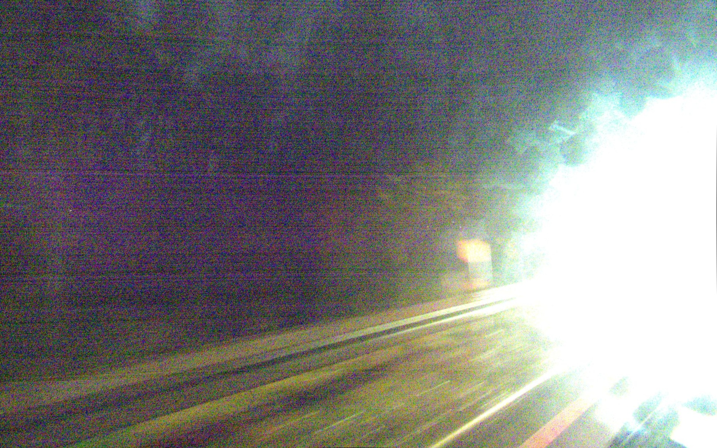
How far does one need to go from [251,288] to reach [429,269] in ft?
42.7

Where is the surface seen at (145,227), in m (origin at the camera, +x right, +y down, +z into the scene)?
(-3.10, 0.11, 5.51)

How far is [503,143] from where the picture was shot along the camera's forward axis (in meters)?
48.2

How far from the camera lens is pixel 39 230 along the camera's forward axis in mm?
4433

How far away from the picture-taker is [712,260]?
15.4 m

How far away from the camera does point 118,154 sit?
7350mm

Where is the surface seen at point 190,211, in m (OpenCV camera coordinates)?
(-3.10, -0.15, 7.04)

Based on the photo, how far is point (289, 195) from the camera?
8.73 m

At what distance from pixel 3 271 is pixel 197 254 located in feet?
7.99

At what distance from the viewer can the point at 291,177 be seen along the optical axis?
8061mm

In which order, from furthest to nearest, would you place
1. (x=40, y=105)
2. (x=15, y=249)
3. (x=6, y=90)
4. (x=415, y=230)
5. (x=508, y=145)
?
(x=508, y=145), (x=415, y=230), (x=40, y=105), (x=6, y=90), (x=15, y=249)

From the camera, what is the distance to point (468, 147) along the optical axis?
51.5 meters

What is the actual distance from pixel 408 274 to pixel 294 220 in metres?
2.71

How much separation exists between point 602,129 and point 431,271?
40772 mm

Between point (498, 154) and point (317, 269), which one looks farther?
point (498, 154)

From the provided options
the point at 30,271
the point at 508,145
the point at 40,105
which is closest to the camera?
the point at 30,271

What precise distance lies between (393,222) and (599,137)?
133 feet

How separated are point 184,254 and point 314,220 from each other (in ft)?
10.1

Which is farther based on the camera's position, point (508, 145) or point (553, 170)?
point (508, 145)

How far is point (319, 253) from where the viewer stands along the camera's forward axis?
733cm

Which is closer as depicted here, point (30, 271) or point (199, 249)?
point (30, 271)

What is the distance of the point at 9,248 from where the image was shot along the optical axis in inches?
187

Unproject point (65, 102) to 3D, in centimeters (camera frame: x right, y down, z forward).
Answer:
(-419, -164, 540)
